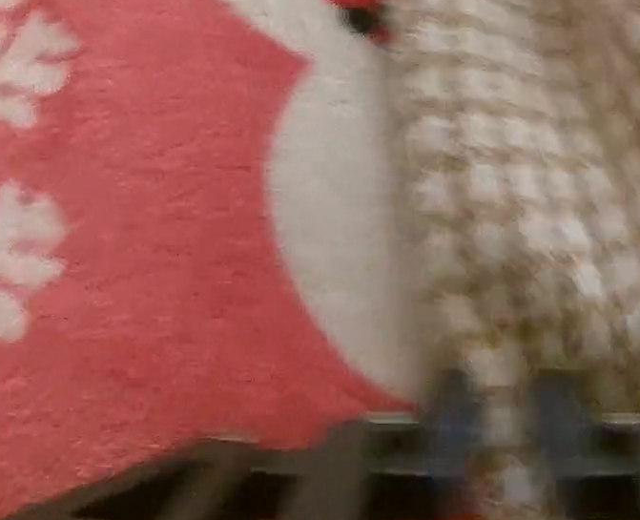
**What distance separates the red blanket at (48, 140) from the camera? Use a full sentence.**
The red blanket at (48, 140) has a depth from the camera of 0.179 metres.

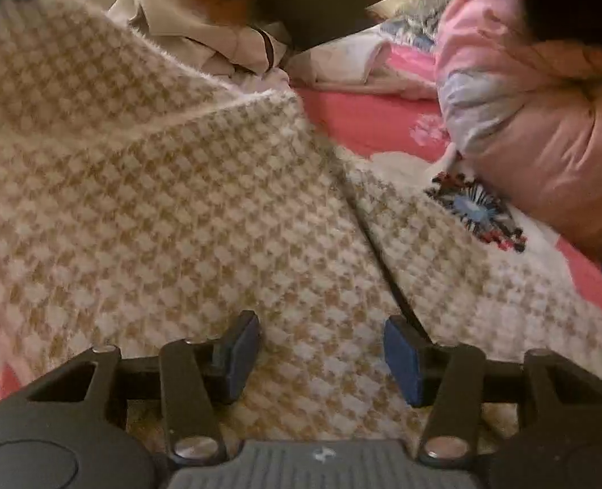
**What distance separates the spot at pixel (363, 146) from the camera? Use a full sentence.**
The spot at pixel (363, 146) has a depth from the camera of 0.398 metres.

